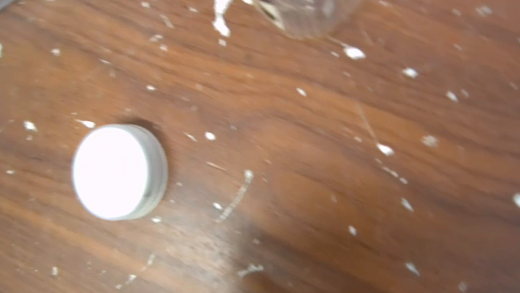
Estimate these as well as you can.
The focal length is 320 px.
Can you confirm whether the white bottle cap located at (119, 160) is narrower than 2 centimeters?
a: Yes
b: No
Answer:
b
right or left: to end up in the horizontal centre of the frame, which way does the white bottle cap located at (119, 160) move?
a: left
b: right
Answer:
b
